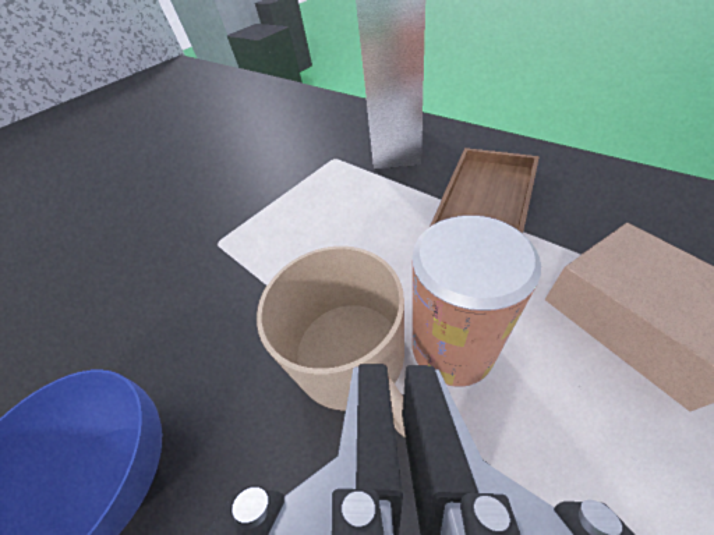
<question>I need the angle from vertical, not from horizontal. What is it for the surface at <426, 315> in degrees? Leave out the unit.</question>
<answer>0</answer>
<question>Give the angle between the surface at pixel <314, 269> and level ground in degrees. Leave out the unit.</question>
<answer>89</answer>
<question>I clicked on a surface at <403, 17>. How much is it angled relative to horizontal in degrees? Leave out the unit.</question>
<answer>90</answer>
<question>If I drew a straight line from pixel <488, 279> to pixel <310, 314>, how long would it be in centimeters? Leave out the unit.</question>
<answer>17.1</answer>
